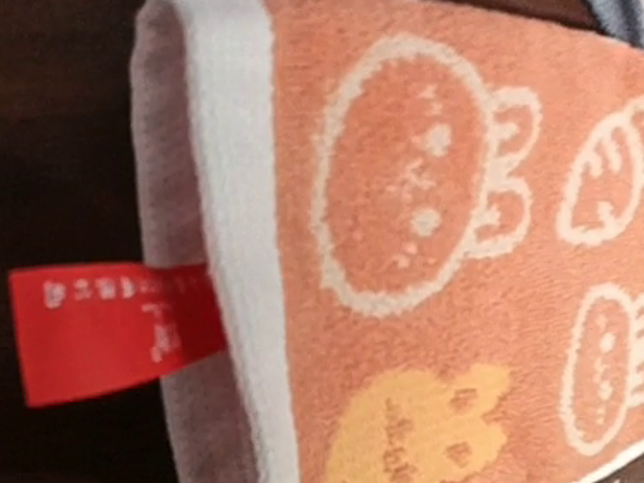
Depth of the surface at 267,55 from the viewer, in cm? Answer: 8.7 centimeters from the camera.
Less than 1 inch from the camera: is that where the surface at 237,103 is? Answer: nope
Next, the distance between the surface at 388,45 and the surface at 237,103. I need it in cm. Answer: It's about 3.7 centimeters.
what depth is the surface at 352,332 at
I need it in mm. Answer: Depth: 103 millimeters.
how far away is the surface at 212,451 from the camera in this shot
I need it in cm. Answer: Around 9.3 centimeters.
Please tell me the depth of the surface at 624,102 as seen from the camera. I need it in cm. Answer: I'd say 14.6 centimeters.
